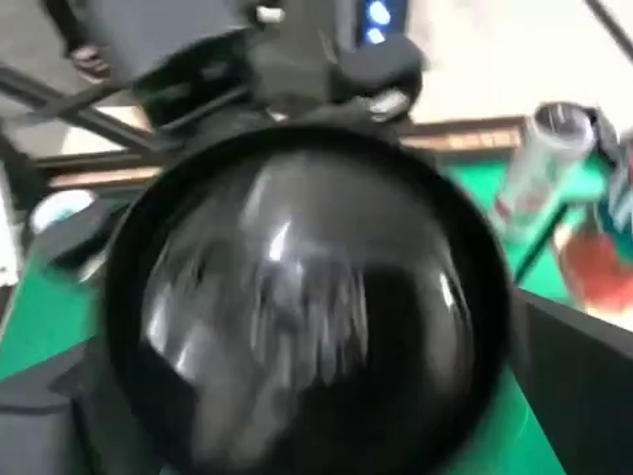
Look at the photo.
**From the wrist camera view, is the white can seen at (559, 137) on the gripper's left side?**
No

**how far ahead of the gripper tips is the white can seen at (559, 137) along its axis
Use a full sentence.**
The forward distance from the fingertips along the gripper's axis to the white can seen at (559, 137) is 27.7 cm.

